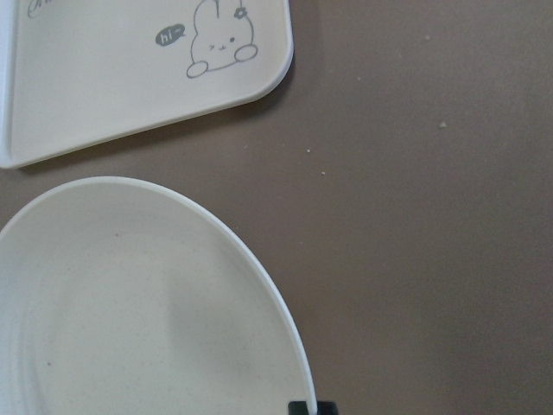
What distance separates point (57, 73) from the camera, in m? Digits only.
0.365

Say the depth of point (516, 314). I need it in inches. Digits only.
7.8

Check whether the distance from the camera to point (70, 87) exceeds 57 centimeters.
no

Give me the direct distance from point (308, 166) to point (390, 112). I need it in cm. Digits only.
5.9

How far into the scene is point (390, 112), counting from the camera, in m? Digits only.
0.238

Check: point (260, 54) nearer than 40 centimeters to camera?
yes

